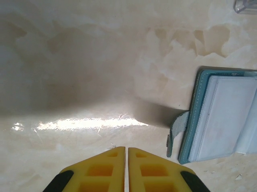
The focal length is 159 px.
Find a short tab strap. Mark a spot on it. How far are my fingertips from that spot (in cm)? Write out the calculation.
Where the fingertips would meet: pixel (127, 154), depth ≈ 9.4 cm
Short tab strap: pixel (177, 127), depth ≈ 14.6 cm
Ahead = object depth − fingertip depth = 14.6 − 9.4 = 5.2 cm
Right of the fingertips ≈ 4.7 cm
Down from the fingertips ≈ -0.6 cm
Straight-line distance = √(ahead² + right² + down²) = √(5.2² + 4.7² + (-0.6)²) = 7.0 cm
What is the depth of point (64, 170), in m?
0.07
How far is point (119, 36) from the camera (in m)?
0.11
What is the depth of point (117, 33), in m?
0.11
